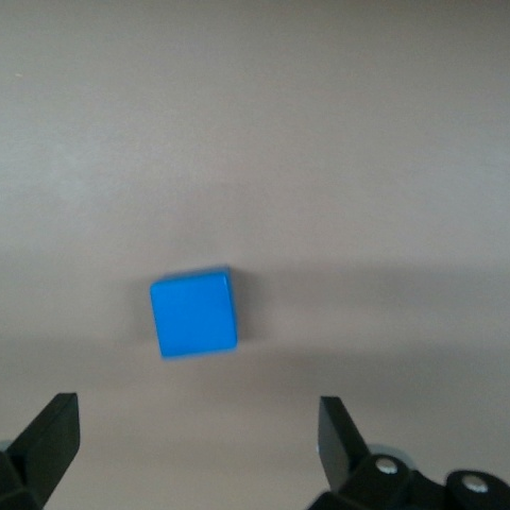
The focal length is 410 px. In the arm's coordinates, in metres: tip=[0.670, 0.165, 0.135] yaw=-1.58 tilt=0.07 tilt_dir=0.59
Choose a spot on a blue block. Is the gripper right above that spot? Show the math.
Blue block: pixel (192, 305)
Going straight down, the gripper lands at: (217, 343)
Error right in the picture ≈ -0.015 m
Error up in the picture ≈ 0.024 m
Picture right, in the arm's axes = (cos(yaw), sin(yaw)) = (cos(-1.58), sin(-1.58)) = (-0.009, -1.000)
Picture up, in the arm's axes = (-sin(yaw), cos(yaw)) = (1.000, -0.009)
Move = error right · picture right + error up · picture up = -0.015 · (-0.009, -1.000) + 0.024 · (1.000, -0.009) = (0.024, 0.015) m
Target = tip + move = (0.670, 0.165) + (0.024, 0.015) = (0.694, 0.180) m
Distance to move = √(0.024² + 0.015²) = 0.028 m
Lined up (within 0.02 m)? 0.028 ≥ 0.02, so no
